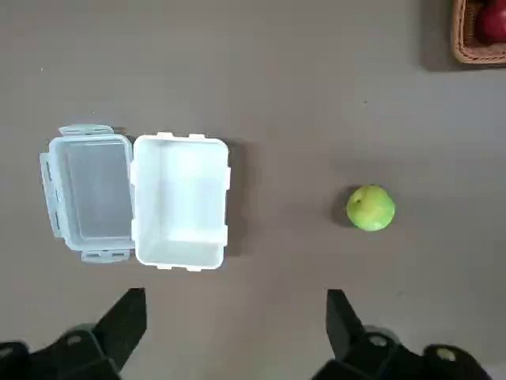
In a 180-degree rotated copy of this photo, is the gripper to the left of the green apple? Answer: no
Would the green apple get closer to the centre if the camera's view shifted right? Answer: yes
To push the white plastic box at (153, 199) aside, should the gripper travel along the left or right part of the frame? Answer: left
